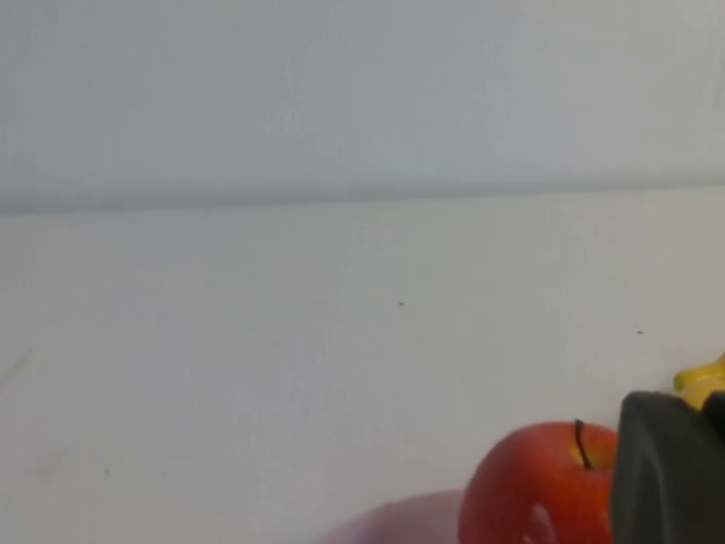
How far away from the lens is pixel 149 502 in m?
0.383

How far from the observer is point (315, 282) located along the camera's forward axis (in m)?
0.596

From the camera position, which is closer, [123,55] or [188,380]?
[188,380]

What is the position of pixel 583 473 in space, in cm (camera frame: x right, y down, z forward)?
(7.4, 6.7, 28.3)

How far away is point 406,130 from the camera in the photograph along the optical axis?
2.409 ft

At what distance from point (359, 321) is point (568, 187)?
317mm

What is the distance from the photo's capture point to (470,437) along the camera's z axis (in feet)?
1.408

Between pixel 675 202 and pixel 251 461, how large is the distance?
0.499 m

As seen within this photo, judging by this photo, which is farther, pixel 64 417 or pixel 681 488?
pixel 64 417

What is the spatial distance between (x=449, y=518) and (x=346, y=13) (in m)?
0.453

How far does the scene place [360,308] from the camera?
1.838 feet

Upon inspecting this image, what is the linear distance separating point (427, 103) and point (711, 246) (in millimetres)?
257

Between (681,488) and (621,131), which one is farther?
(621,131)

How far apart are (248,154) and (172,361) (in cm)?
28.2

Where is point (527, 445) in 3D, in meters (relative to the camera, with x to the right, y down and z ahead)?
(0.058, 0.061, 0.297)

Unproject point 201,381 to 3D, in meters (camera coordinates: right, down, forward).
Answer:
(-0.091, 0.062, 0.476)

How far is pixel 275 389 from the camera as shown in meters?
0.469

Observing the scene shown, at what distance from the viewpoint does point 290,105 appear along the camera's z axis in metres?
0.713

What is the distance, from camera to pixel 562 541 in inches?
10.44

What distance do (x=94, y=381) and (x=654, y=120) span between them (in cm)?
53.0

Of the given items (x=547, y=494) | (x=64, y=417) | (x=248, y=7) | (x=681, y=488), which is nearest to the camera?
(x=681, y=488)

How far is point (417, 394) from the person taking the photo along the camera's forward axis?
18.32 inches

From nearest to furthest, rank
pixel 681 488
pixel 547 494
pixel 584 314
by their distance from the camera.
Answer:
pixel 681 488 → pixel 547 494 → pixel 584 314
